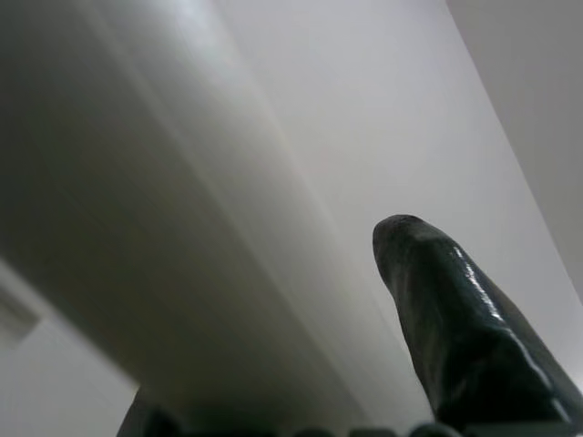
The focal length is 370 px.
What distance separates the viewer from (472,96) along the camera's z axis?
81.2 cm

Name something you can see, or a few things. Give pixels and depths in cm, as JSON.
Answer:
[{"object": "pale tube", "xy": [183, 228], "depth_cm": 6.2}]

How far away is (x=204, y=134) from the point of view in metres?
0.06

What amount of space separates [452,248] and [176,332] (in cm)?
5.9

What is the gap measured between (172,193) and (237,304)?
27 millimetres

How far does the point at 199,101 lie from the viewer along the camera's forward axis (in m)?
0.07

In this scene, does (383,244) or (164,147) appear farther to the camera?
(383,244)

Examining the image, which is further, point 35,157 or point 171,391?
point 171,391

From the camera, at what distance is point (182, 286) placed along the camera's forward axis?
0.07 metres

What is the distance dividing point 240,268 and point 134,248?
1.9 cm

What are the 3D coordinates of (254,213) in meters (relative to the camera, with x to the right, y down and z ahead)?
(-0.008, 0.000, 0.080)

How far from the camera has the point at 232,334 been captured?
0.07 m

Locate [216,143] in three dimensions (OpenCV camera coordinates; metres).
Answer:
(-0.013, -0.012, 0.065)

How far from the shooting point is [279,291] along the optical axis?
0.07 meters

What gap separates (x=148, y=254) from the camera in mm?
64

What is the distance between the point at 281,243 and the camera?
0.08 metres

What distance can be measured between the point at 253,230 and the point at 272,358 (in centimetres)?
2.9
